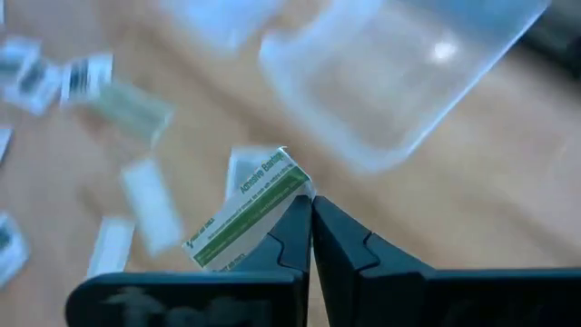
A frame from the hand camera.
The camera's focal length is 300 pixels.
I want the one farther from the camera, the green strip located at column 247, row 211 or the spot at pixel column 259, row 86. The spot at pixel column 259, row 86
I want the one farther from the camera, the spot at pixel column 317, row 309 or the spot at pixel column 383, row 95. The spot at pixel column 383, row 95
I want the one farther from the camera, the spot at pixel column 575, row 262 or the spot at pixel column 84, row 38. The spot at pixel column 84, row 38
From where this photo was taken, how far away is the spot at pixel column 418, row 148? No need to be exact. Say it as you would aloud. Eleven inches
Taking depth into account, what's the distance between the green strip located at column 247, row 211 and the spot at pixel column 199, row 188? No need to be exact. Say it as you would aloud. Seven inches
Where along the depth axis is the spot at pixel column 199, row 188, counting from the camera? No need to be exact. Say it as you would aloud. Eleven inches
